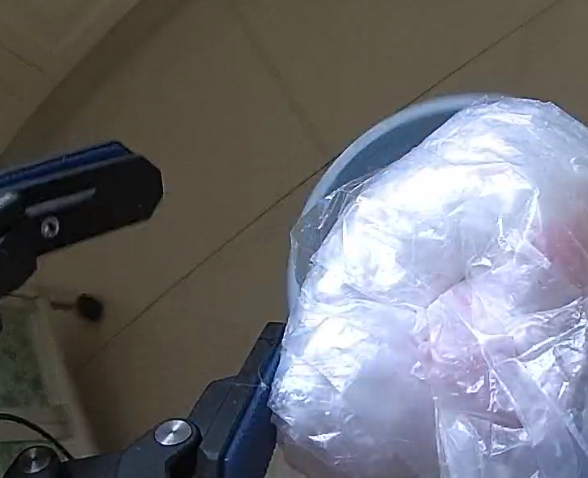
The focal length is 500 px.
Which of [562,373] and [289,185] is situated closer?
[562,373]

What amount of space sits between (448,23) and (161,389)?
1.993 ft

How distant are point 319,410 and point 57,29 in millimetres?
896

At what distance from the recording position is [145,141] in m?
0.749

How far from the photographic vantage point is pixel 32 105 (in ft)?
2.886

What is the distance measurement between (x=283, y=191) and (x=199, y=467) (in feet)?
1.794

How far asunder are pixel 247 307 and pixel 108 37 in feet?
1.966

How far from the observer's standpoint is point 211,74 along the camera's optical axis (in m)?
0.715

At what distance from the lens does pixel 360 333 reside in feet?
0.322

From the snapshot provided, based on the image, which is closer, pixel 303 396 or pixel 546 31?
pixel 303 396

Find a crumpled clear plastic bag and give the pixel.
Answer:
(459, 271)

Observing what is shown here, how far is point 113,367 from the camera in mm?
704

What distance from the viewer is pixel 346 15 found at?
63.0 centimetres

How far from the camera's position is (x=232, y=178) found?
657mm

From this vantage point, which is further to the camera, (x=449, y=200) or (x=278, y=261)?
(x=278, y=261)

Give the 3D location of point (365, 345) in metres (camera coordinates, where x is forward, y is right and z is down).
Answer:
(0.097, 0.014, 0.021)

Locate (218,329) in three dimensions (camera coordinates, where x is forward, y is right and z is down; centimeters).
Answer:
(62.7, -9.8, 11.4)

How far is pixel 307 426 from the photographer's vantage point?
0.314ft
